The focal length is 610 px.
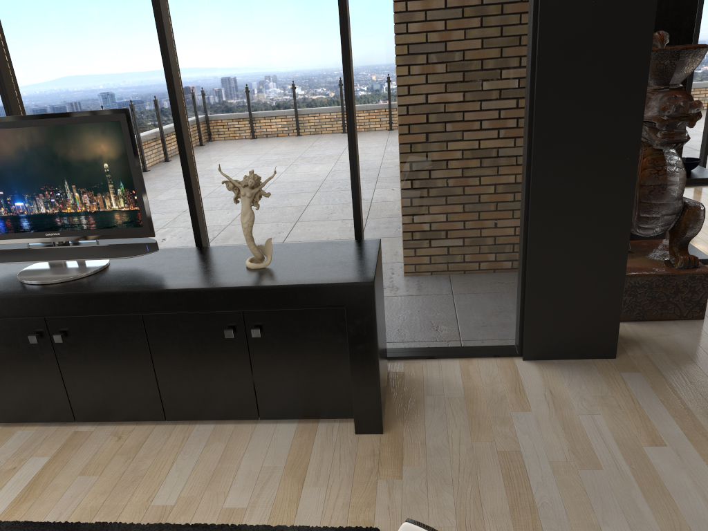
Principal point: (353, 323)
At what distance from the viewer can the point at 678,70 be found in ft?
10.8

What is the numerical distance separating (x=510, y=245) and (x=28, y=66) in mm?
2576

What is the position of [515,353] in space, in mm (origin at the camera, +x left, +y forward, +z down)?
(-890, 3366, 164)

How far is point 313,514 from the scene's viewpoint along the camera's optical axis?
2326 mm

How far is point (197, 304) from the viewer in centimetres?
259

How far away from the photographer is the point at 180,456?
2730 mm

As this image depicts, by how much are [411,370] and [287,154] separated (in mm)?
1306

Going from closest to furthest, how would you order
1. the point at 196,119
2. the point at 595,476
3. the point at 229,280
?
the point at 595,476, the point at 229,280, the point at 196,119

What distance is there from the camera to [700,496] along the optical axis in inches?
89.4

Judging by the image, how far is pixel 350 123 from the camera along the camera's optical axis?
2.94 metres

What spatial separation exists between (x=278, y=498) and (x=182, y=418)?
0.78 m

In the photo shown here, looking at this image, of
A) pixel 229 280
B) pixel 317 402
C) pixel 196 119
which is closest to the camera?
pixel 229 280

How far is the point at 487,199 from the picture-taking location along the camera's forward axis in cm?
309

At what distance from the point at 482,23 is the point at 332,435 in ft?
6.55

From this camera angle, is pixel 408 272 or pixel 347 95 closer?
pixel 347 95

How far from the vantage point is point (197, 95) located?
3001 mm

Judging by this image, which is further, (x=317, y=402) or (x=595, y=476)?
(x=317, y=402)

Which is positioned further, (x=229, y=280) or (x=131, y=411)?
(x=131, y=411)

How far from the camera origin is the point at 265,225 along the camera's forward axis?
324cm

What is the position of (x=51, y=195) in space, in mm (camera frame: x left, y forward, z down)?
(1370, 2764, -583)

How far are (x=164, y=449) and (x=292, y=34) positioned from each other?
201cm

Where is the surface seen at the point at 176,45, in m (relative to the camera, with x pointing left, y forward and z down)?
(0.85, 2.91, -1.33)

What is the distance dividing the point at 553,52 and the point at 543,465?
5.89 ft
